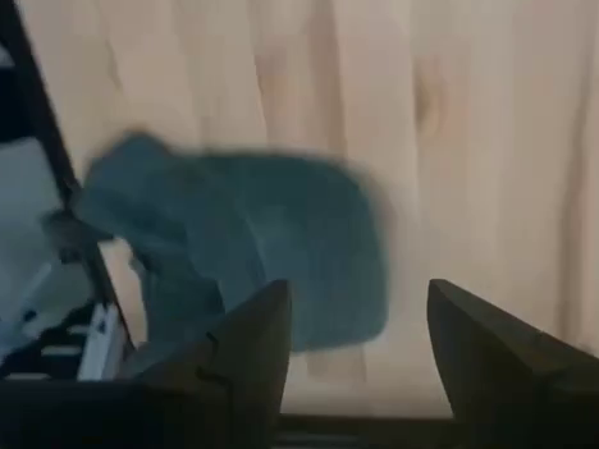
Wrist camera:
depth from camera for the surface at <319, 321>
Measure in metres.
0.261 m

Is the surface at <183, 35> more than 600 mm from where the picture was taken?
no

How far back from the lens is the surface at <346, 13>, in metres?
0.230 m

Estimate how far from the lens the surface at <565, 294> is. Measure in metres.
0.256 m

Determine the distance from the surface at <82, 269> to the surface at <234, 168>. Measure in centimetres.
16.8 cm

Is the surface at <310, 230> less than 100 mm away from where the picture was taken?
no

